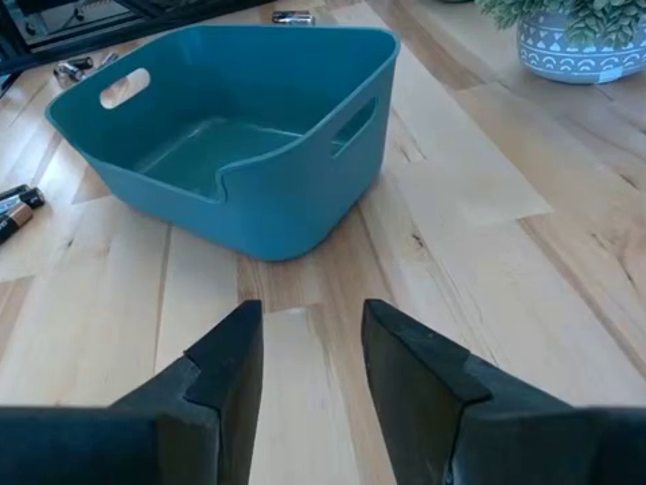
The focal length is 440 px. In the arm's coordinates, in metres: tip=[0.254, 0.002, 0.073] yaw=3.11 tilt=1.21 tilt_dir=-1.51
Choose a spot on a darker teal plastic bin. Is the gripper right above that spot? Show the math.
Darker teal plastic bin: pixel (240, 148)
Spot straight below the gripper: (346, 462)
Gap right in the image ≈ -0.054 m
Gap up in the image ≈ 0.242 m
Image right, in the arm's axes = (cos(yaw), sin(yaw)) = (cos(3.11), sin(3.11)) = (-1.000, 0.032)
Image up, in the arm's axes = (-sin(yaw), cos(yaw)) = (-0.032, -1.000)
Move = gap right × image right + gap up × image up = -0.054 × (-1.000, 0.032) + 0.242 × (-0.032, -1.000) = (0.046, -0.244) m
Goal = tip + move = (0.254, 0.002) + (0.046, -0.244) = (0.300, -0.242) m
Length of the move = √(0.046² + (-0.244)²) = 0.248 m
Lined up (within 0.02 m)? 0.248 ≥ 0.02, so no
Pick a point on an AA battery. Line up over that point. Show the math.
AA battery: pixel (18, 216)
Spot straight below the gripper: (346, 462)
Gap right in the image ≈ -0.227 m
Gap up in the image ≈ 0.196 m
Image right, in the arm's axes = (cos(yaw), sin(yaw)) = (cos(3.11), sin(3.11)) = (-1.000, 0.032)
Image up, in the arm's axes = (-sin(yaw), cos(yaw)) = (-0.032, -1.000)
Move = gap right × image right + gap up × image up = -0.227 × (-1.000, 0.032) + 0.196 × (-0.032, -1.000) = (0.221, -0.203) m
Goal = tip + move = (0.254, 0.002) + (0.221, -0.203) = (0.475, -0.201) m
Length of the move = √(0.221² + (-0.203)²) = 0.300 m
Lined up before the move (within 0.02 m)? 0.300 ≥ 0.02, so no
